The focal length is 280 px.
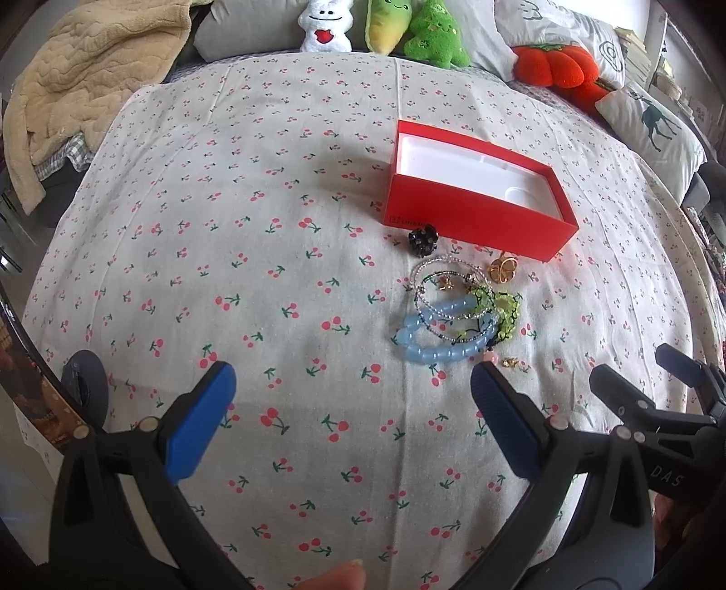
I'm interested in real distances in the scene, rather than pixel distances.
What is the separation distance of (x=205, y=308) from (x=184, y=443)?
5.41 inches

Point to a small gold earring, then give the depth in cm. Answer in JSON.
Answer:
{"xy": [510, 361], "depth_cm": 17.6}

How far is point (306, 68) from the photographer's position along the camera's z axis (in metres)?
0.352

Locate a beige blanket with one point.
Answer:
(82,77)

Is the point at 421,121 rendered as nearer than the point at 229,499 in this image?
No

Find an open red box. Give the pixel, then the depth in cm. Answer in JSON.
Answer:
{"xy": [477, 218], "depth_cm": 20.5}

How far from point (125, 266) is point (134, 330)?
7.5 cm

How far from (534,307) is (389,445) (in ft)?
0.535

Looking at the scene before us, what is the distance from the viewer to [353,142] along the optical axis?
0.286 meters

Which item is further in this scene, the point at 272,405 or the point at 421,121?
the point at 421,121

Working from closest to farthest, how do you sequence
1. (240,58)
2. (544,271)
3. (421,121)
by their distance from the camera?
(544,271), (421,121), (240,58)

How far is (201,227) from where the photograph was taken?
21.8 cm

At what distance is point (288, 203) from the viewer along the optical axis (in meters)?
0.232

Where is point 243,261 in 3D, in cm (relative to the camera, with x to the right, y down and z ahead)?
(-8.3, -1.8, 20.4)

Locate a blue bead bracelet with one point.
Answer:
(437,352)

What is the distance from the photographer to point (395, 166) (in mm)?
192

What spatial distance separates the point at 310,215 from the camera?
225mm

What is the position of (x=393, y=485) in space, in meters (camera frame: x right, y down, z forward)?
(0.024, 0.114, 0.128)

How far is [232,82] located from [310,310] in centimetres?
42.8

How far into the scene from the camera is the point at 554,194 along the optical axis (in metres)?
0.220

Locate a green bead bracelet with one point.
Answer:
[505,313]

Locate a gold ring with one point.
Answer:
(501, 269)

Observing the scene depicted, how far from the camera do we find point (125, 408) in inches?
5.52
